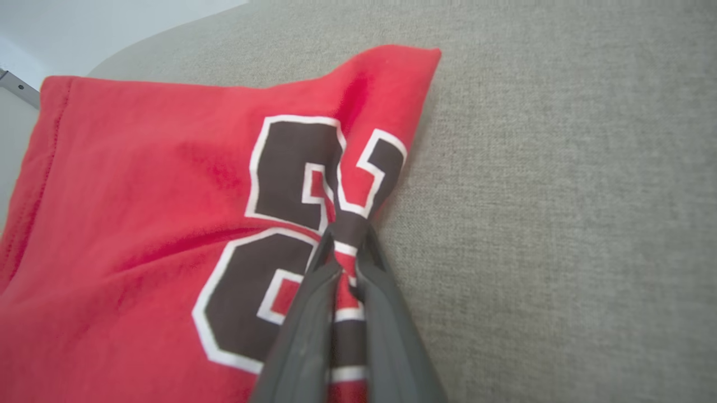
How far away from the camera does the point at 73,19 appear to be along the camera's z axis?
1.759ft

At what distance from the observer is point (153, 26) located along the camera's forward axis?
1.716 ft

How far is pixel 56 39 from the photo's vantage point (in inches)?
23.00

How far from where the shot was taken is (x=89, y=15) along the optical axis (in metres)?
0.525
